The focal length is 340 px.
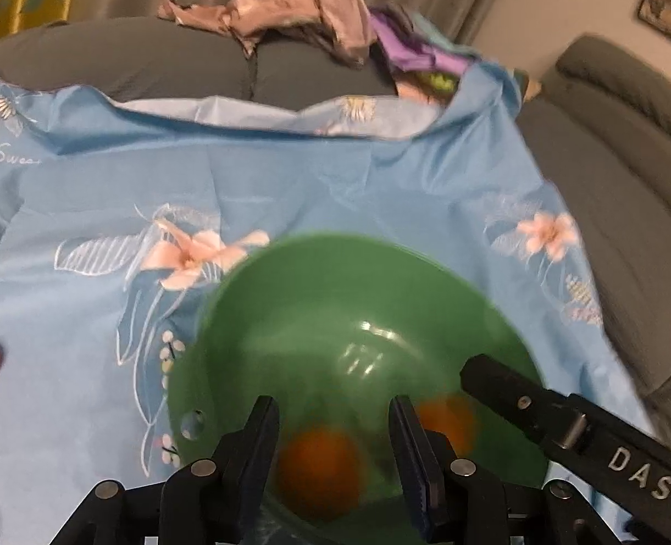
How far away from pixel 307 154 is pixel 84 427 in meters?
0.454

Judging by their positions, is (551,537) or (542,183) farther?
(542,183)

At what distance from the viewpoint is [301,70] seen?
0.495 m

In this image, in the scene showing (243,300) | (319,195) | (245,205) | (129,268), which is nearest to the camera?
(243,300)

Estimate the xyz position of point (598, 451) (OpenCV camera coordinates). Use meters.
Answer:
(0.066, 0.042, 0.056)

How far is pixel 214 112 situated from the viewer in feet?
1.452

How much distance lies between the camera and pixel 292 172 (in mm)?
440

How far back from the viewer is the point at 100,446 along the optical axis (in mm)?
143

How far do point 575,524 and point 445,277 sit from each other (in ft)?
0.666

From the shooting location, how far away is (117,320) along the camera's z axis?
0.207 meters

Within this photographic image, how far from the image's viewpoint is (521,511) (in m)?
0.057

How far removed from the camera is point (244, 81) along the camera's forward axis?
1.559 feet

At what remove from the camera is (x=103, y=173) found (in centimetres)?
33.6

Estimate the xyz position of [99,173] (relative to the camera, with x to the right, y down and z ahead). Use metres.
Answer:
(-0.289, -0.133, 0.334)

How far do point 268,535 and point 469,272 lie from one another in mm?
381

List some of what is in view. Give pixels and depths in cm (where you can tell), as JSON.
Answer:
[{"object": "grey sofa", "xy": [632, 226]}, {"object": "green bowl", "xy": [319, 292], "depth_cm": 24.0}, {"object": "blue floral cloth", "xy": [286, 177]}]

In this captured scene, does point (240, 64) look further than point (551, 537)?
Yes

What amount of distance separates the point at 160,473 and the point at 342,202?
36.0 cm
